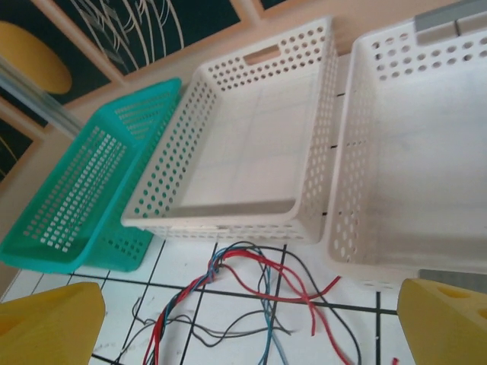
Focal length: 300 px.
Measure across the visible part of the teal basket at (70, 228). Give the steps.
Real size ≈ 30.2 cm
Edge pixels: (57, 272), (177, 103)
Size in the image = √((177 − 57)² + (272 − 103)²) = 207 px
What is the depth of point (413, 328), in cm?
8.5
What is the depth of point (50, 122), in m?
0.792
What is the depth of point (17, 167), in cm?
72.1
